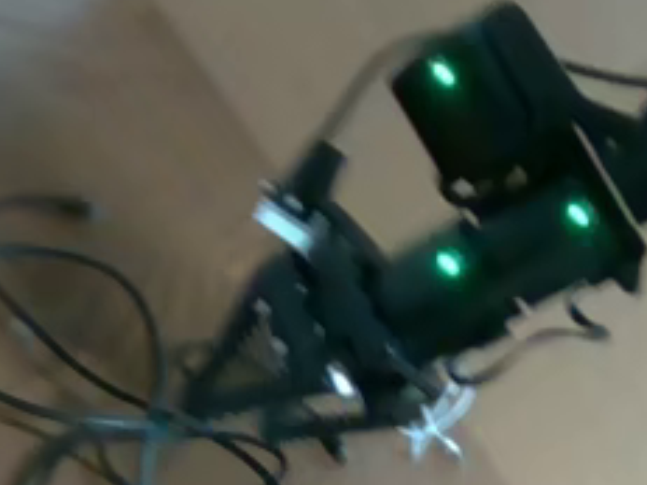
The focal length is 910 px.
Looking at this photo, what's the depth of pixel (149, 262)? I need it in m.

0.640 m

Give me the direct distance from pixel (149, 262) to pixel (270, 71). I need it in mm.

388 mm

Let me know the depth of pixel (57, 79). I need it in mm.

700 mm

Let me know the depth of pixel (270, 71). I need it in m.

0.972 m

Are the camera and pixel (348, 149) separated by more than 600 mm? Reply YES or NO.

YES

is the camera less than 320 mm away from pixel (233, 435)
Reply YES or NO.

NO

